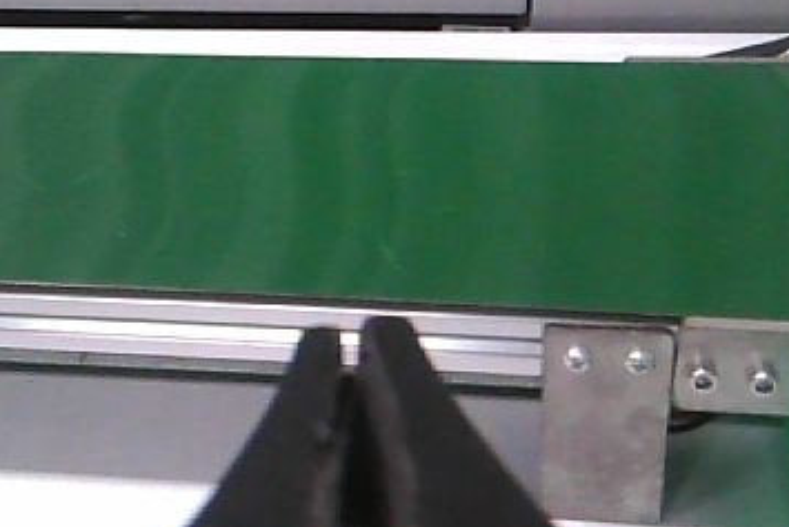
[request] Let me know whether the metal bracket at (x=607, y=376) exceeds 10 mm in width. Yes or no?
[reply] Yes.
